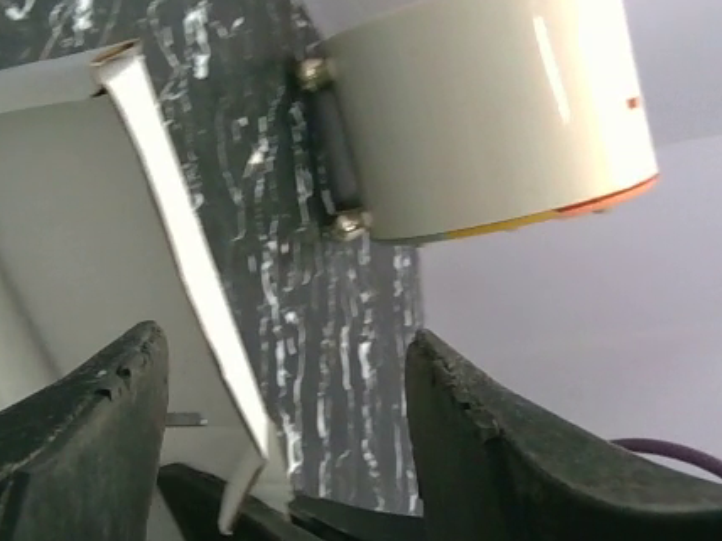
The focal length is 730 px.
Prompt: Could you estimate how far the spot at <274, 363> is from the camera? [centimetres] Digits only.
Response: 44.7

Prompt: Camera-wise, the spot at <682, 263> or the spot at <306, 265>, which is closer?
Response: spot at <306, 265>

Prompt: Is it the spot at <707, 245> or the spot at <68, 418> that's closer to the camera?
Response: spot at <68, 418>

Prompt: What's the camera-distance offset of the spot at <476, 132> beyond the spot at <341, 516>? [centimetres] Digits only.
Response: 25.7

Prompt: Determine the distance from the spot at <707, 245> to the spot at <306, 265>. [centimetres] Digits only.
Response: 53.1

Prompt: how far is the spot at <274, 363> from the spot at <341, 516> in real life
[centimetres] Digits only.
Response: 19.3

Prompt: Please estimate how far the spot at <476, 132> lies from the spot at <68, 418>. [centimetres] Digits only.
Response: 45.9

